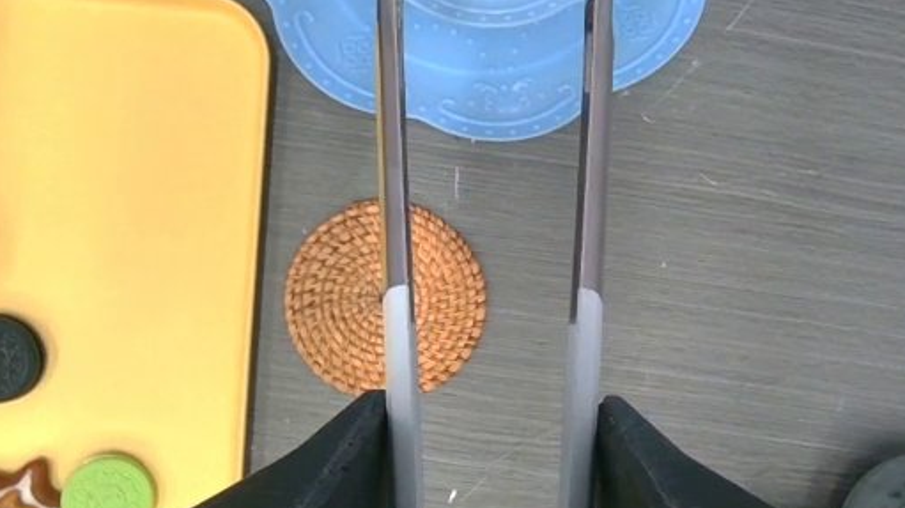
Could you check whether the gripper is right or left of the brown iced star cookie at pixel (20,494) in this image?
Answer: Right
What lateral direction should the gripper take to approach the green disc cookie at pixel (108,485)?
Answer: Left
